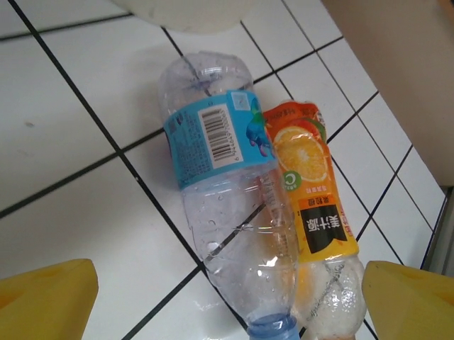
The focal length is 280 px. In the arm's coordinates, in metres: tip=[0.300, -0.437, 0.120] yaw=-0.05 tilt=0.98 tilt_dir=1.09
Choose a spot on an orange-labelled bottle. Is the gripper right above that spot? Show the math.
Orange-labelled bottle: pixel (312, 212)
Where the gripper would land: (139, 278)
Gap right in the picture: about 0.103 m
Gap up in the picture: about 0.045 m
Picture right, in the arm's axes = (cos(yaw), sin(yaw)) = (cos(-0.05), sin(-0.05)) = (0.999, -0.050)
Picture up, in the arm's axes = (-sin(yaw), cos(yaw)) = (0.050, 0.999)
Move = gap right * picture right + gap up * picture up = 0.103 * (0.999, -0.050) + 0.045 * (0.050, 0.999) = (0.105, 0.040) m
Target = tip + move = (0.300, -0.437) + (0.105, 0.040) = (0.405, -0.397) m
Distance to move = sqrt(0.105^2 + 0.040^2) = 0.112 m
Lined up (within 0.02 m)? 0.112 >= 0.02, so no
